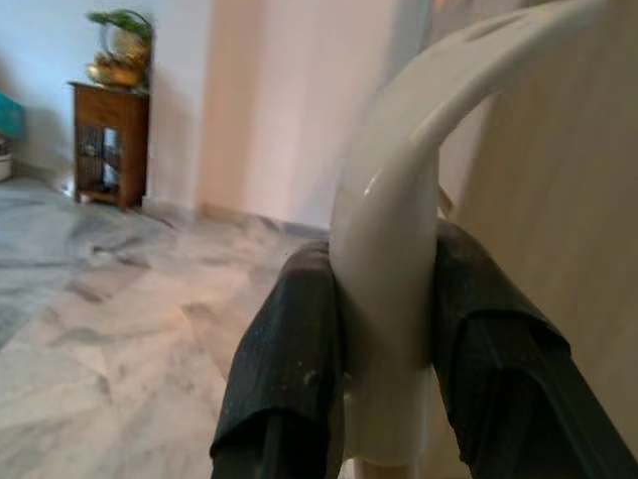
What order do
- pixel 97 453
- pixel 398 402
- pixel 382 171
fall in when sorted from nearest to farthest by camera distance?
pixel 382 171 → pixel 398 402 → pixel 97 453

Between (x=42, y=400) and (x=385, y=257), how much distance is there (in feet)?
4.001

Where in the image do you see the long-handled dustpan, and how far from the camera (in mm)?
[400, 250], 67 mm

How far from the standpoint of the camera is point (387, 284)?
0.070 m

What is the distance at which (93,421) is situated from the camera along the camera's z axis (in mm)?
970

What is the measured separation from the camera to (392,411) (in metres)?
0.086

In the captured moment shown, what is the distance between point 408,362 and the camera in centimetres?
8.0

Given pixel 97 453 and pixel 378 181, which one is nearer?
pixel 378 181

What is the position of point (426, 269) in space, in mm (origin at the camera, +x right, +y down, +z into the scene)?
(19, 5, 71)

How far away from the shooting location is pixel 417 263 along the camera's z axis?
6.9 centimetres

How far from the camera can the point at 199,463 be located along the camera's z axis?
0.920 meters

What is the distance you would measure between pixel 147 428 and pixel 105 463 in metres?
0.112

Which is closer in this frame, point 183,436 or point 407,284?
point 407,284

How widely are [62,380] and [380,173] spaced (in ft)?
4.156

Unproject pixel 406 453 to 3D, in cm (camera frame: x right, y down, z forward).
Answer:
(2.0, 4.8, 9.2)

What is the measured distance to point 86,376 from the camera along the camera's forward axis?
1.094 m

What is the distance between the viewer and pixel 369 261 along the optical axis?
0.069 meters
